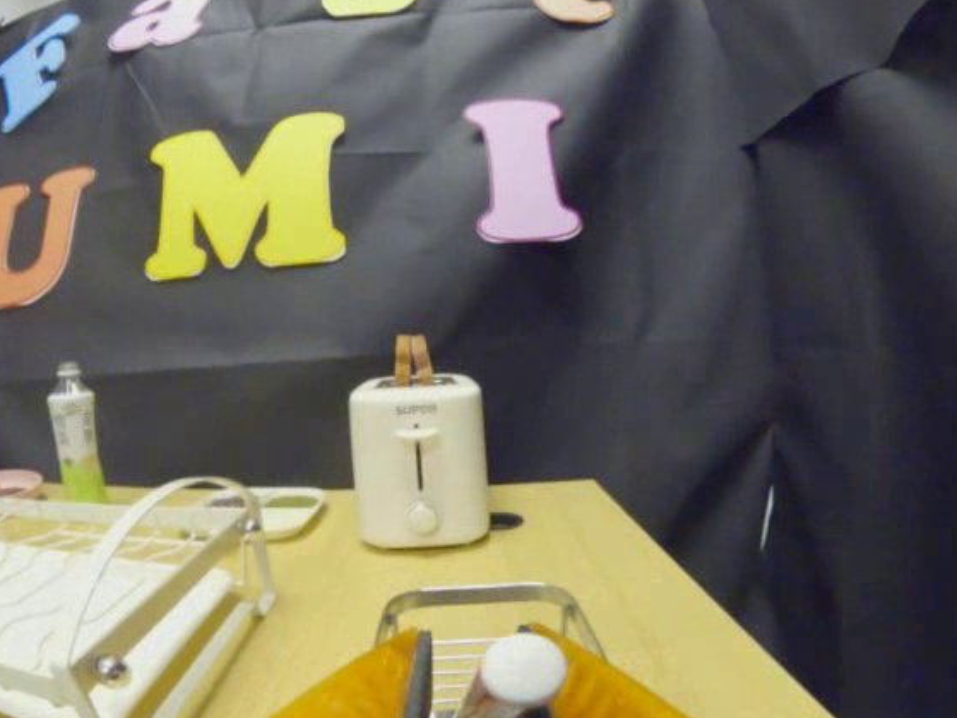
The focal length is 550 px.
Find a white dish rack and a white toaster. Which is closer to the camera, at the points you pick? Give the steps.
White dish rack: at (28, 598), depth ≈ 28.9 cm
White toaster: at (416, 424), depth ≈ 47.7 cm
Compare the depths: 28.9 < 47.7
Closer to the camera: white dish rack
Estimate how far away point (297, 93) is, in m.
0.75
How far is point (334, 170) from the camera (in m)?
0.77
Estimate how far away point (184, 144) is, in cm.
73.7
